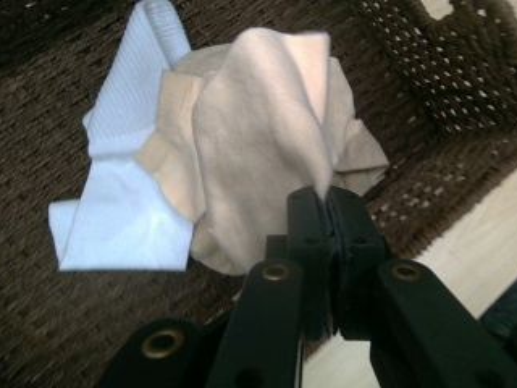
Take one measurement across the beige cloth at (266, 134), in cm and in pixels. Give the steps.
Physical span: about 15.4 cm
Opposite edges: (164, 192), (349, 89)
Apparent span = sqrt((349 - 164)^2 + (192 - 89)^2) = 212 px
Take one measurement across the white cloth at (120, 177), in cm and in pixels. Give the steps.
Physical span: about 15.1 cm
Opposite edges: (120, 46), (120, 269)
Apparent span = 269 - 46 = 223 px
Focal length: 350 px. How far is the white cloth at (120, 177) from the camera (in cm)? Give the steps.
Depth = focal length * physical span / apparent span = 350 * 15.1 / 223 = 23.7 cm
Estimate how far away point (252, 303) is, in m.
0.062
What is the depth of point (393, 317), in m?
0.063
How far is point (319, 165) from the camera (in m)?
0.119
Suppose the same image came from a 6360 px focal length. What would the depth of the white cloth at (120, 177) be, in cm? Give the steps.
Depth = focal length * physical span / apparent span = 6360 * 15.1 / 223 = 430.7 cm
